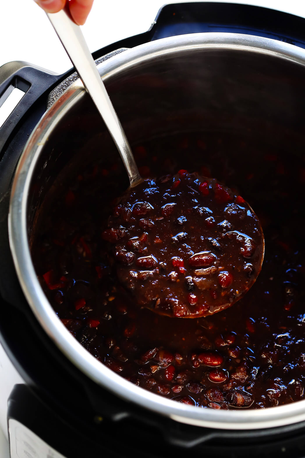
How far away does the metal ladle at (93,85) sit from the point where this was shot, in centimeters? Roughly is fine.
30 cm.

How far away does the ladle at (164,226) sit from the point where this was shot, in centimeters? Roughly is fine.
36 cm.

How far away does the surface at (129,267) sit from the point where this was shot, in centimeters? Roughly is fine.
35 cm.

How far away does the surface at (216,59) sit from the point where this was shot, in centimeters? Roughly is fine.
34 cm.

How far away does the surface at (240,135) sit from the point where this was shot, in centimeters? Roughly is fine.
40 cm.

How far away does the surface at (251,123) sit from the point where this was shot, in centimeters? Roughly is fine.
39 cm.

